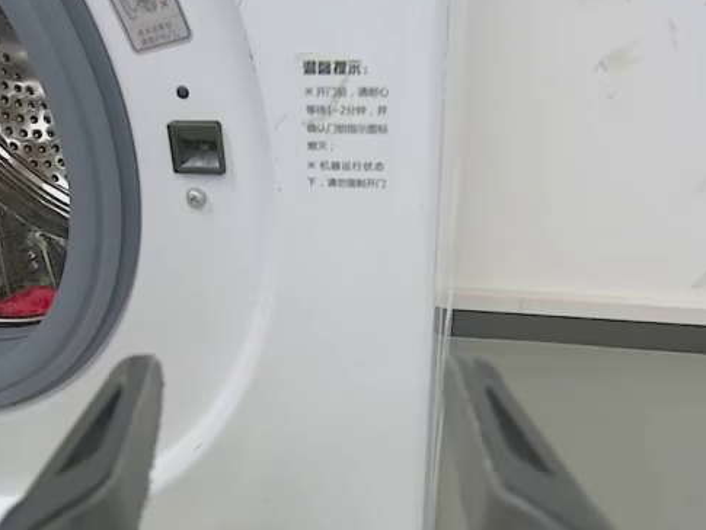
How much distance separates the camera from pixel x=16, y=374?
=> ~14.8 inches
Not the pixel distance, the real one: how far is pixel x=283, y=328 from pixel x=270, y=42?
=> ~4.7 inches
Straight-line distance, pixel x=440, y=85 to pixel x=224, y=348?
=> ~6.4 inches
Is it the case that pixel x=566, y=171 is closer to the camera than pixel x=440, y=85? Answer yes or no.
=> no
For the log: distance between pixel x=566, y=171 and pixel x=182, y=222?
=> ~25.8 inches
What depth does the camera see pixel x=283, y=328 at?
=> ~12.2 inches
